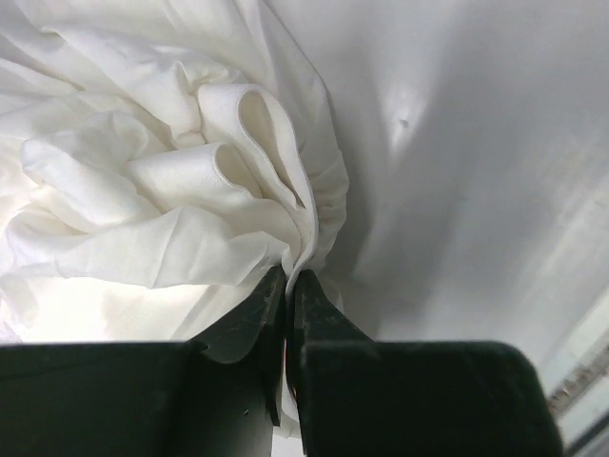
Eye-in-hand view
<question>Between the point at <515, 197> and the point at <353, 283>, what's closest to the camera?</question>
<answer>The point at <515, 197>.</answer>
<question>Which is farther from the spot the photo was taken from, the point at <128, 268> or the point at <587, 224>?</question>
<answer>The point at <128, 268>.</answer>
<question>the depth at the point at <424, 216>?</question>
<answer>About 132 mm.</answer>
